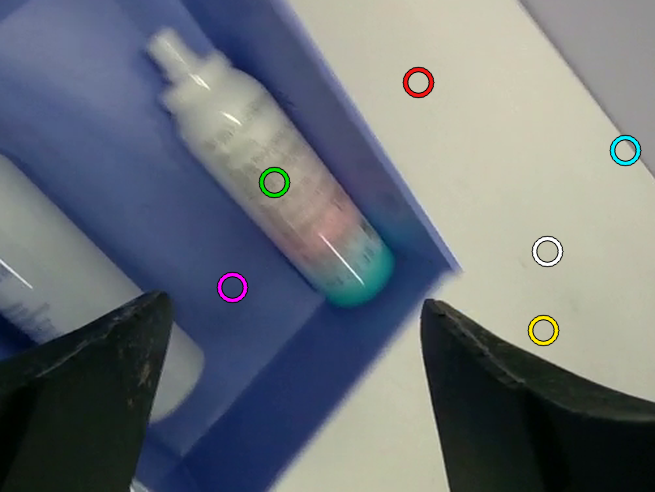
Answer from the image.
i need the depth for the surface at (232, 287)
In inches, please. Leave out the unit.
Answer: 10.9
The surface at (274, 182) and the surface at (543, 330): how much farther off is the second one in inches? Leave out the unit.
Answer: 7.4
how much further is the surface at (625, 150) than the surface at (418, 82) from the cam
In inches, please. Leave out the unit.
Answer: 5.3
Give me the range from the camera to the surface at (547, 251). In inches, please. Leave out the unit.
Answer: 16.7
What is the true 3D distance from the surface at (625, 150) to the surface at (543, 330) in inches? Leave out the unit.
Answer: 7.2
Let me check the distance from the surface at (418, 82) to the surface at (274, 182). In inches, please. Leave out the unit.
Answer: 5.5
